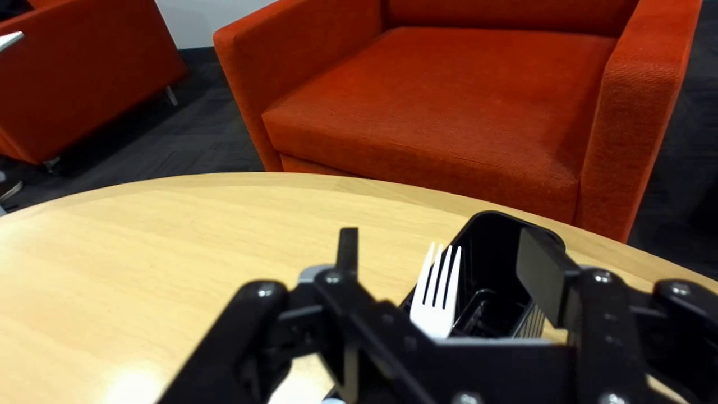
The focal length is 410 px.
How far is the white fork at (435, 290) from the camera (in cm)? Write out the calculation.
Real size ≈ 2.4 cm
Endpoints: (416, 287), (457, 294)
Size in the image = √((457 − 416)² + (294 − 287)²) = 42 px
Depth = focal length × real size / size in the image = 410 × 2.4 / 42 = 23.4 cm
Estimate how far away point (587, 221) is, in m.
0.632
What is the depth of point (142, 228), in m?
0.537
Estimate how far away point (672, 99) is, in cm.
47.4
